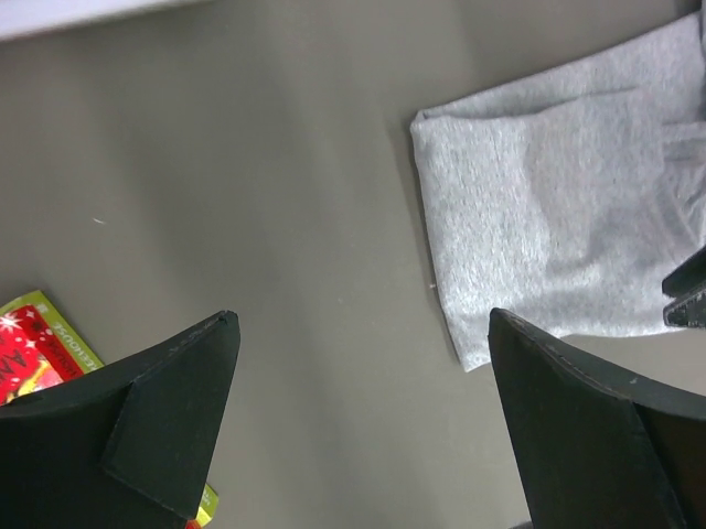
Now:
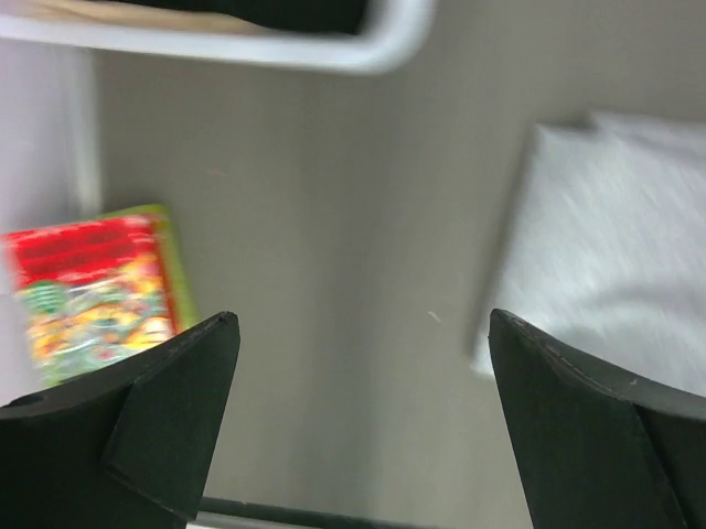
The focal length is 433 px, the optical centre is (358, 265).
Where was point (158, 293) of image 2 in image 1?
hidden
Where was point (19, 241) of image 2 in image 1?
out of view
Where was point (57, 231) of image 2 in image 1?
out of view
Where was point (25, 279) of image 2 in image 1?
out of view
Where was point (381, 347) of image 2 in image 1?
[398, 351]
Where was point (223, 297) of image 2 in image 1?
hidden
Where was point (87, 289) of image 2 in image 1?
out of view
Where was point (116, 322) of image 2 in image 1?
hidden
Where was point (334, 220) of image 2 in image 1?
[291, 223]
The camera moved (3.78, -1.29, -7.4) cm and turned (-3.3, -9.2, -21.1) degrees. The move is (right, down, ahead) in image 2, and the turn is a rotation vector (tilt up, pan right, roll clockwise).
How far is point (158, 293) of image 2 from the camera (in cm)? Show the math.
In image 1: hidden, so can't triangulate
Depth by eye ≈ 36.0 cm
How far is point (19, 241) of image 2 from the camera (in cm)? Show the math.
In image 1: out of view, so can't triangulate
Depth by eye ≈ 35.6 cm
